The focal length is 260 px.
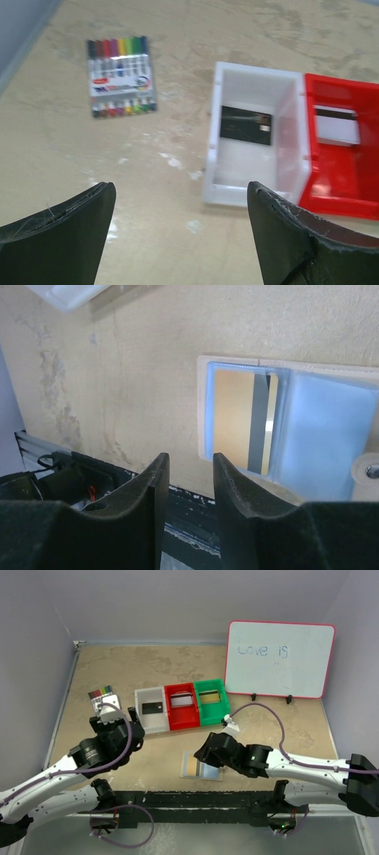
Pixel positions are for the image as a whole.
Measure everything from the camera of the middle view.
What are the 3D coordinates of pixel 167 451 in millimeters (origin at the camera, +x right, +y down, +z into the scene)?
(-25, 28, 303)

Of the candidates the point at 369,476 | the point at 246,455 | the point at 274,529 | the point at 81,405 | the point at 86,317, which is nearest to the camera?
the point at 274,529

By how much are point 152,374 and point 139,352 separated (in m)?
0.028

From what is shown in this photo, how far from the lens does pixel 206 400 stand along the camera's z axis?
9.69 inches

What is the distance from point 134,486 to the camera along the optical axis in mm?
94

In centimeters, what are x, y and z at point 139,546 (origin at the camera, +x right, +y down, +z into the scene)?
(-1.3, 2.9, 6.4)

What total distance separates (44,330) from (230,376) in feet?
1.082

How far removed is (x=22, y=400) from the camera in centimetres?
54.8

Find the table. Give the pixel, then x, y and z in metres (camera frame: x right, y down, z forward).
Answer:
(145, 374), at (-0.049, -0.059, 0.289)

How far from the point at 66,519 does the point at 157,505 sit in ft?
0.201

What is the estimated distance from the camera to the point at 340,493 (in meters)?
0.190

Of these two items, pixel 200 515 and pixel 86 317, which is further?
pixel 86 317

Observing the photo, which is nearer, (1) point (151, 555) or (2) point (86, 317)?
(1) point (151, 555)

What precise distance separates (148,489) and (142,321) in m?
0.224

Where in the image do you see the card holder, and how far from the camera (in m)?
(329, 434), 0.184 m

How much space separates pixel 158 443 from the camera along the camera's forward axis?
1.017 feet

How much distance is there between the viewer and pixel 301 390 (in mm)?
187

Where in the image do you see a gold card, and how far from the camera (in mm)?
[234,416], 232 mm

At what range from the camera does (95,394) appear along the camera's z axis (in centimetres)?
36.5

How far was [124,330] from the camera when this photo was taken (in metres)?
0.290
